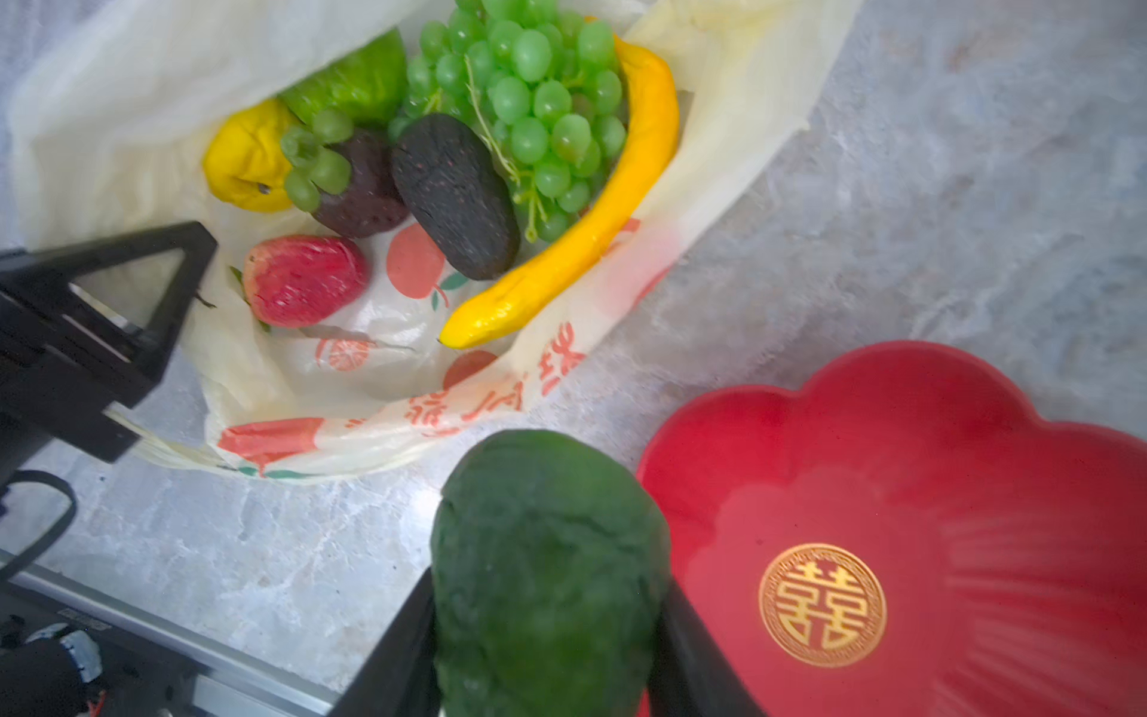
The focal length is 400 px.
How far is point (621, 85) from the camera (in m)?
0.213
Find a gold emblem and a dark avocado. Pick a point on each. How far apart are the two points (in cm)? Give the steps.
Gold emblem: at (822, 593), depth ≈ 21.4 cm
Dark avocado: at (451, 187), depth ≈ 20.2 cm
Gap across the image ≈ 27.7 cm
Depth gap = 21.4 - 20.2 = 1.2 cm
Distance = sqrt(gap across the image^2 + depth gap^2) = sqrt(27.7^2 + 1.2^2) = 27.7 cm
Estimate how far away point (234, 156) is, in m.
0.215
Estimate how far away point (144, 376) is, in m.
0.186
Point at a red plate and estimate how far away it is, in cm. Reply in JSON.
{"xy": [910, 533], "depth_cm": 20.6}
